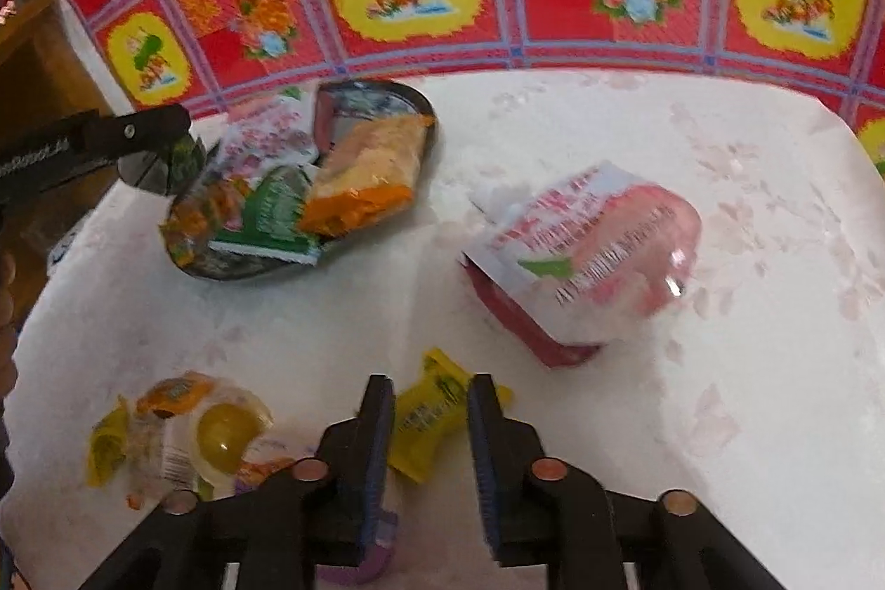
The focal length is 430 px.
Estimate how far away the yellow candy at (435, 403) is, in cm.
13.7
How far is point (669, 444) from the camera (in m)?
0.115
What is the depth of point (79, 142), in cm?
10.5
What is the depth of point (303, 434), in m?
0.149
